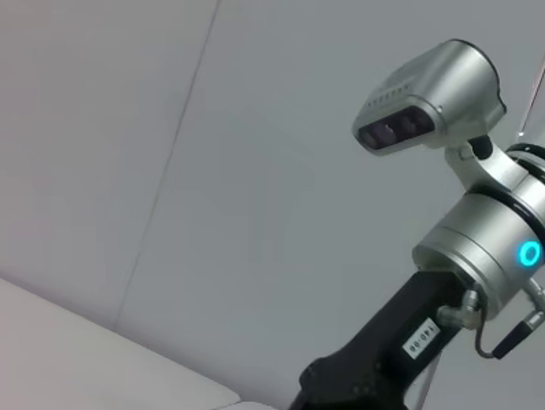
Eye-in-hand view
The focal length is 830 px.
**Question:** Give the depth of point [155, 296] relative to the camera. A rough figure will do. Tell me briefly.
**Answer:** Close to 955 mm.

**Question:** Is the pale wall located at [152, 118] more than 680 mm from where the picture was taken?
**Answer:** Yep.

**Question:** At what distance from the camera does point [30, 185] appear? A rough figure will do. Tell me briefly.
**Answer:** Point [30, 185] sits about 1026 mm away.

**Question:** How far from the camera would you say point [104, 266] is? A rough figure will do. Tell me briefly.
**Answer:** Estimated at 981 mm.

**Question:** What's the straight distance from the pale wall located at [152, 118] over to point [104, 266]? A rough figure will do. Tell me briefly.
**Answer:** It's about 181 mm.

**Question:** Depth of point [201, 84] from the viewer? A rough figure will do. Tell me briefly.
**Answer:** Its depth is about 952 mm.

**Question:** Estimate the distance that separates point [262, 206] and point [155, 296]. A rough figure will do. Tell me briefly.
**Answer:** 165 mm or so.

